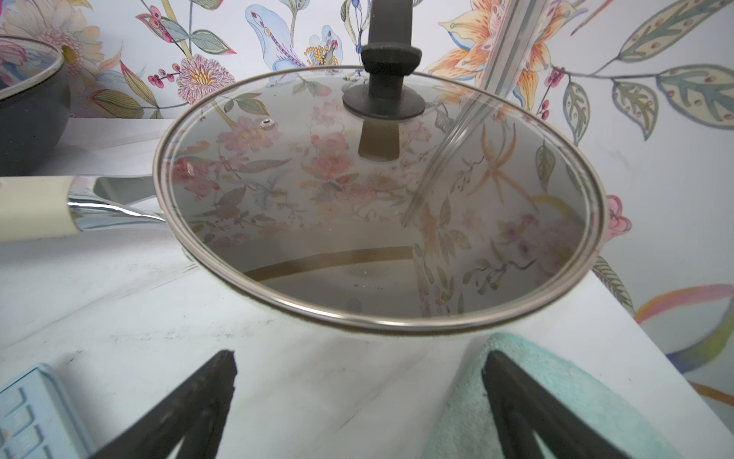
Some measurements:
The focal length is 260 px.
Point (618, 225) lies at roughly 26.9 centimeters from the camera.
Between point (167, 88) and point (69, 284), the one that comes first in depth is point (69, 284).
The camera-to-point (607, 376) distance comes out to 17.4 centimeters.
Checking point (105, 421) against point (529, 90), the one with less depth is point (105, 421).
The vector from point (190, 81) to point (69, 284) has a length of 33.0 centimeters.
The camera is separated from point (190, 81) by 40.4 centimeters.
